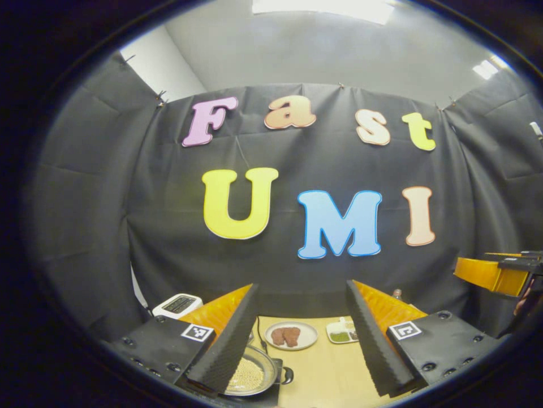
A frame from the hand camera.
**Question:** Check whether the camera can see a white divided dish.
**Answer:** Yes.

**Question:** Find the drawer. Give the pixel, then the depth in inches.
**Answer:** Not found.

